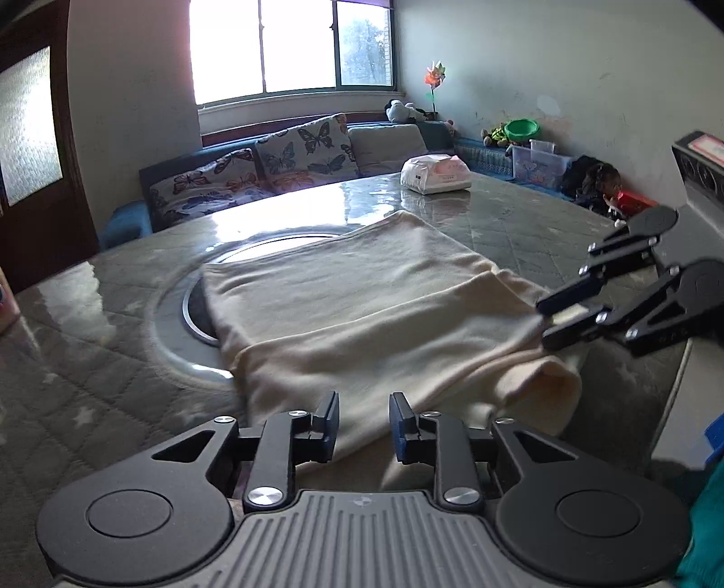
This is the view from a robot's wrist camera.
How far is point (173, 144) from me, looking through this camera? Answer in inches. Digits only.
60.0
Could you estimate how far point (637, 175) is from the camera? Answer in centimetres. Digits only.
144.9
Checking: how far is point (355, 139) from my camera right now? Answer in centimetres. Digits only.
196.7
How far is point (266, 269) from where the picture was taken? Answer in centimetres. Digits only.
36.8
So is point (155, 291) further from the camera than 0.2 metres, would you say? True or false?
True.
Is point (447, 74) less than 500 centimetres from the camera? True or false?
True.
